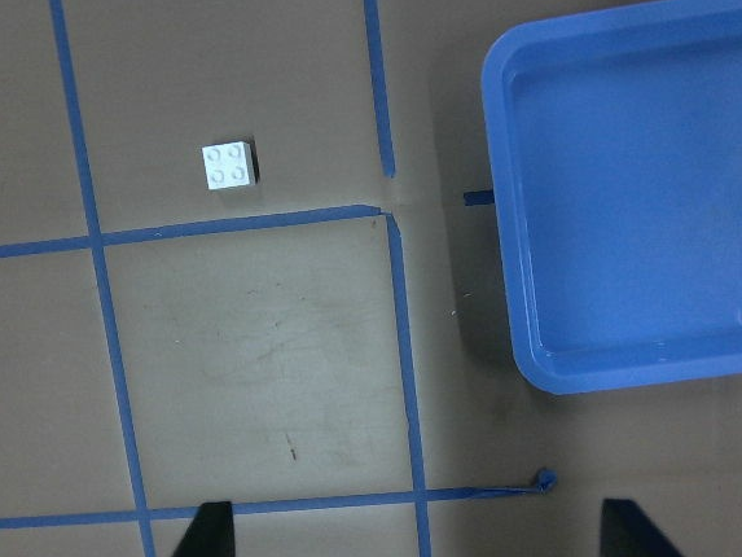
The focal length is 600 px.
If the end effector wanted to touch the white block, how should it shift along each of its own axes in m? 0.124 metres left, then 0.124 metres up, then 0.313 metres forward
